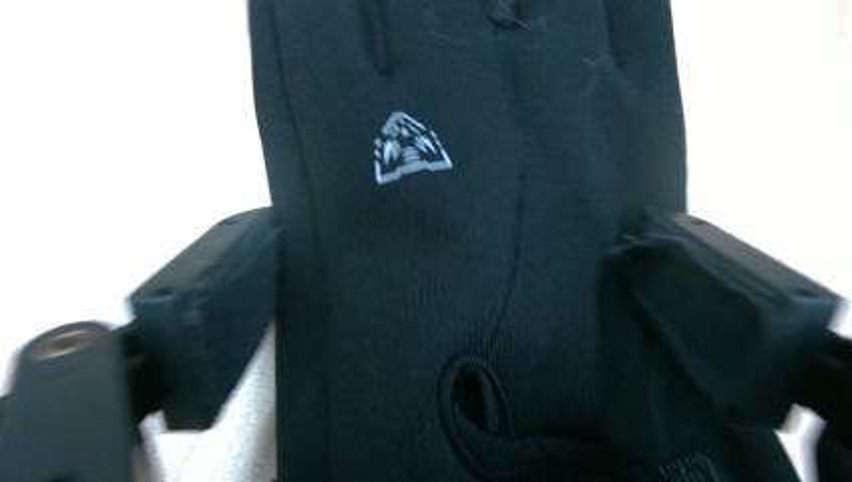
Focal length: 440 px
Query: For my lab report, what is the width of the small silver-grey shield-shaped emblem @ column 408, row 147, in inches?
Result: Looks like 0.6 in.
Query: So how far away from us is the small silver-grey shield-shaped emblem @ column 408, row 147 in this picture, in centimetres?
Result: 9.9 cm, roughly.
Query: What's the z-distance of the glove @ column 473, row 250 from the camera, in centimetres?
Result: Approximately 9.4 cm.
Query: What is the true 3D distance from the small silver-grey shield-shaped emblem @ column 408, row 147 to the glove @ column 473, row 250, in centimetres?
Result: About 2.8 cm, straight-line.
